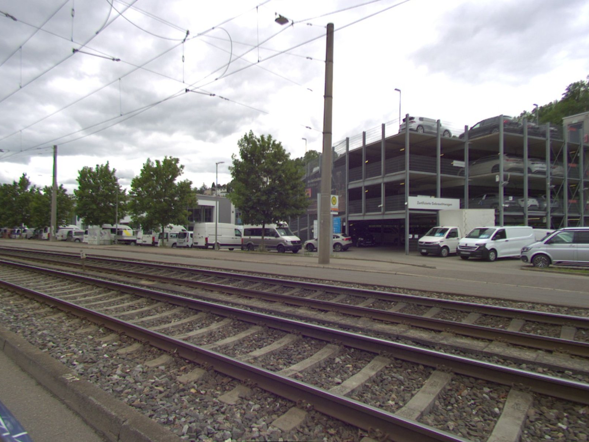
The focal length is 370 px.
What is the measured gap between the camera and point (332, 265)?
1654 centimetres

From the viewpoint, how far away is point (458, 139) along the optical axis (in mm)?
28049

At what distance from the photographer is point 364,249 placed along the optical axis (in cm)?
3253

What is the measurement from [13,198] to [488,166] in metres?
59.8

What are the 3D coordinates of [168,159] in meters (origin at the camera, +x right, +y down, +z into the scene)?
(-11.18, -5.32, 32.13)

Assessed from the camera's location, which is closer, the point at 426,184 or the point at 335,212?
the point at 335,212

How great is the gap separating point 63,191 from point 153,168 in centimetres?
2437

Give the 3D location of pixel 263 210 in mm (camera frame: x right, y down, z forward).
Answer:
(-2180, -684, 25059)

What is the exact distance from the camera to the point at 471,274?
569 inches

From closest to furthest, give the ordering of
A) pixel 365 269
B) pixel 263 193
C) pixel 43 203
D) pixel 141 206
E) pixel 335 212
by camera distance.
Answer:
pixel 365 269 → pixel 335 212 → pixel 263 193 → pixel 141 206 → pixel 43 203

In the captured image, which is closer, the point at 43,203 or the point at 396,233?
the point at 396,233

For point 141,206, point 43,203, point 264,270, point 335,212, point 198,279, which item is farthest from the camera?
point 43,203

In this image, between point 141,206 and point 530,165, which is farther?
point 141,206

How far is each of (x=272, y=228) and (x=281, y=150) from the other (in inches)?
341

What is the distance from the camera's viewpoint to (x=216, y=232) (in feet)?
107

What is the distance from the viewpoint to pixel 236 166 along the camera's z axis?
24580 mm

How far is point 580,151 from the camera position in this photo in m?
31.4

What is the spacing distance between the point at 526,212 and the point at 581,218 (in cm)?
871

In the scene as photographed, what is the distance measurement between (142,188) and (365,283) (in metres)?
26.8

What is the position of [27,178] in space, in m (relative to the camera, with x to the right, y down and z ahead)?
(-40.07, -6.15, 53.50)

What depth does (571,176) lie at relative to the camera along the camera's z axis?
29.1 m

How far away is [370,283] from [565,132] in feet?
107

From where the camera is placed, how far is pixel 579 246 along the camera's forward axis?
669 inches
